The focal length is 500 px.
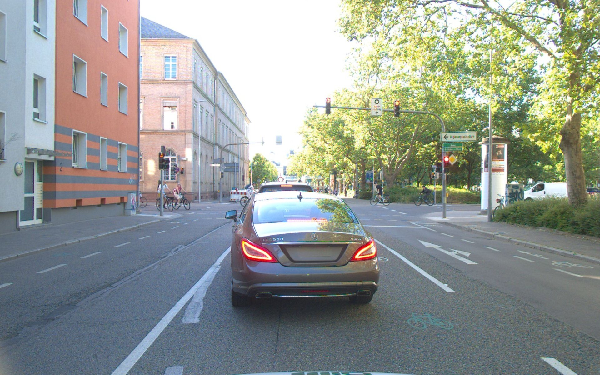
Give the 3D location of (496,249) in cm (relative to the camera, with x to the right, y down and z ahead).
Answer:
(504, 164, 1330)

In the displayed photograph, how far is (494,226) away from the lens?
65.6ft

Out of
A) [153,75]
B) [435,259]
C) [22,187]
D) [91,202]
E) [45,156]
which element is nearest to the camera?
[435,259]

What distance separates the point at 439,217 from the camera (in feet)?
88.1

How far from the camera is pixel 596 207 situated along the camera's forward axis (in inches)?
589

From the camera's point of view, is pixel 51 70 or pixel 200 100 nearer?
pixel 51 70

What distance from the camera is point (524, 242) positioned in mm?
15159

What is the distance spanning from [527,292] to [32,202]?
16.2 meters

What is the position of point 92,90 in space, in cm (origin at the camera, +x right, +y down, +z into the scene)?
(-883, -374, 2103)

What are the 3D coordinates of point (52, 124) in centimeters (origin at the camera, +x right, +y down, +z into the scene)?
(-881, -199, 1759)

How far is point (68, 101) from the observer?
18.7m

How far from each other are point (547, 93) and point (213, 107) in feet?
141

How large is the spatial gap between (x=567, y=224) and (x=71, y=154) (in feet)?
58.3

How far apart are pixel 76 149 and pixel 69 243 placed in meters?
7.91

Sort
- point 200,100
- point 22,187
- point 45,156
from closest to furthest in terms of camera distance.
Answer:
1. point 22,187
2. point 45,156
3. point 200,100

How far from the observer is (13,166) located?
49.4ft

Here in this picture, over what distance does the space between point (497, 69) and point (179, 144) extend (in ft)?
99.3

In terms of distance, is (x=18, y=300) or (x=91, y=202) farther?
(x=91, y=202)

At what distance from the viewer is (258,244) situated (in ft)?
18.9

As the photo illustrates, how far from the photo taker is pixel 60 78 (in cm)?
1803

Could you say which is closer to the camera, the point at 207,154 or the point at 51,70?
the point at 51,70

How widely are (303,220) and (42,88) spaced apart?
14699 millimetres

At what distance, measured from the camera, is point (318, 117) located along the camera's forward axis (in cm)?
7254
